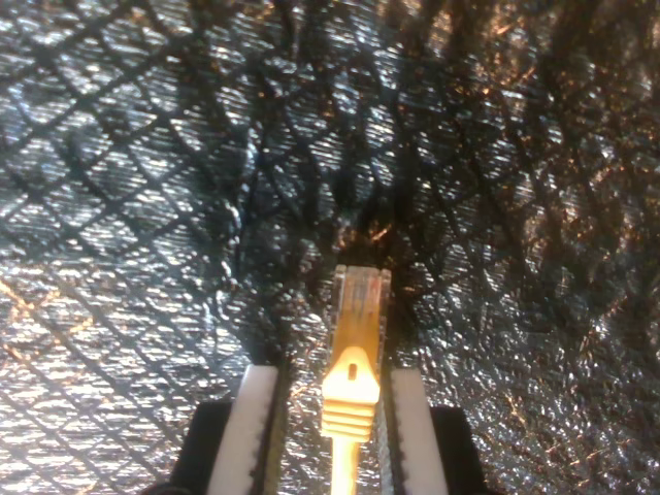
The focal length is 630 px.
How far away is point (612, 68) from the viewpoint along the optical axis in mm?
116

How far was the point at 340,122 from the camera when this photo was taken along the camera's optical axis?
114mm

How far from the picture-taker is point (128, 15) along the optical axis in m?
0.098

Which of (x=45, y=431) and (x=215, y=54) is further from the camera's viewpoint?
(x=45, y=431)

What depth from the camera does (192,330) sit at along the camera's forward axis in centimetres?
13.2

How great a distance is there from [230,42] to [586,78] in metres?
0.065

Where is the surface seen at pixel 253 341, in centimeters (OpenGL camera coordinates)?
(-1.8, -2.1, -13.6)

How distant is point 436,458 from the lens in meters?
0.104

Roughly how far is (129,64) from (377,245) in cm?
5.8

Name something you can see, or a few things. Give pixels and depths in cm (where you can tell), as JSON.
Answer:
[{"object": "cable", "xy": [351, 356]}, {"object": "black mat", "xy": [156, 206], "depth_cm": 11.6}]

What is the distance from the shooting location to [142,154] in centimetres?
11.0

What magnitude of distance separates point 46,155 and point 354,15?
0.186 feet

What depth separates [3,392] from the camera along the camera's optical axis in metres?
0.130

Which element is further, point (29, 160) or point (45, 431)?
point (45, 431)

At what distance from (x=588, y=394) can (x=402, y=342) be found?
53mm

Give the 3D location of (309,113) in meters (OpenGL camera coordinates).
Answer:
(-0.005, 0.023, -0.112)

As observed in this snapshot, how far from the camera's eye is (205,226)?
0.120 metres

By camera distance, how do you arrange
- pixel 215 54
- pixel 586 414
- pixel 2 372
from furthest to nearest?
pixel 586 414 → pixel 2 372 → pixel 215 54
